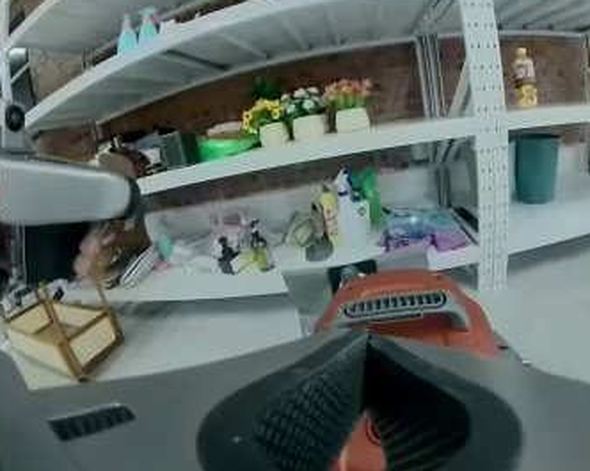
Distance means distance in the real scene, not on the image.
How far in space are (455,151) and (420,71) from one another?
42.7 centimetres

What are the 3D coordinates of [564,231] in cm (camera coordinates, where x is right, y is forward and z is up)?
(93.5, 64.8, -1.2)

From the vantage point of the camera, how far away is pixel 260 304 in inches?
46.45

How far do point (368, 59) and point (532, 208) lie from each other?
3.443ft

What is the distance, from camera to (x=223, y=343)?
3.347 ft

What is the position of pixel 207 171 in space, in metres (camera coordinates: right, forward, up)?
(-0.277, 0.844, 0.192)

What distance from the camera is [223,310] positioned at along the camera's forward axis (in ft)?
4.002

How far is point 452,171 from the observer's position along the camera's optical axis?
46.40 inches

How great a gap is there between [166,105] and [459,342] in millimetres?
1771

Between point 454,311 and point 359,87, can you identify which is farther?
point 359,87

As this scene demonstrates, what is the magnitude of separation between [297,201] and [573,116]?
1.322 metres

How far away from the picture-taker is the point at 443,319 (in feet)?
0.853

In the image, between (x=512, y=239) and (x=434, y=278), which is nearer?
(x=434, y=278)

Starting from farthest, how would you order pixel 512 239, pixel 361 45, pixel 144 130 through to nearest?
1. pixel 144 130
2. pixel 361 45
3. pixel 512 239

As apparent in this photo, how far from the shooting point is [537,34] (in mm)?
772

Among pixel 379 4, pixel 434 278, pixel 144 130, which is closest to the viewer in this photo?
pixel 434 278

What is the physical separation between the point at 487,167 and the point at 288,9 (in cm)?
72.9

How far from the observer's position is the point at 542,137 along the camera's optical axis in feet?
2.530

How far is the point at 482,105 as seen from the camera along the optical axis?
1.855 ft

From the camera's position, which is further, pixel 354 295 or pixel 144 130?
pixel 144 130

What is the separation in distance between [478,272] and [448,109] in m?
0.855

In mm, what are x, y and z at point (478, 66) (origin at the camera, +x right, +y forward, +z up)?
(472, 525, 461)

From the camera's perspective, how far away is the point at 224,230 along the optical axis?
1.363 m
